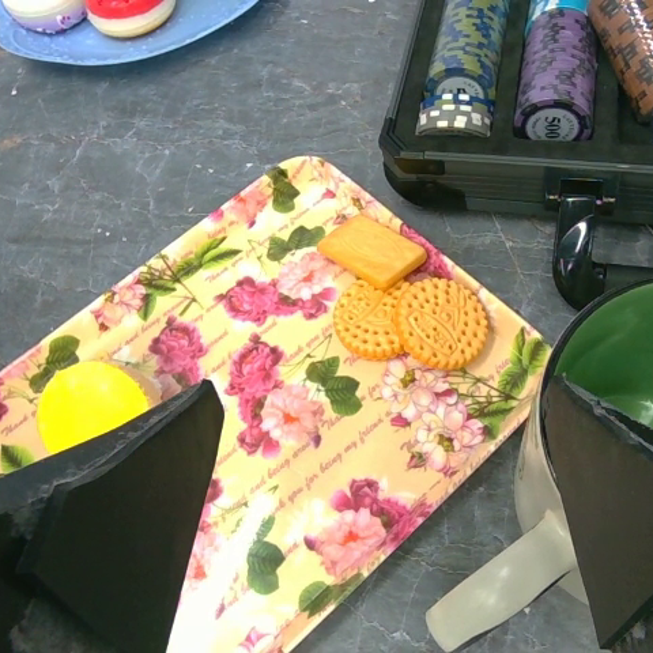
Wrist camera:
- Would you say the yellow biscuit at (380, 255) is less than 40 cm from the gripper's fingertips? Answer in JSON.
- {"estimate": true}
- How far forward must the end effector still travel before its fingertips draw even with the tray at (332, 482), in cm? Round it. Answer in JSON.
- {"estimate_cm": 4}
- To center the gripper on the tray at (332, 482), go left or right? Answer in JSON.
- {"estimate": "left"}
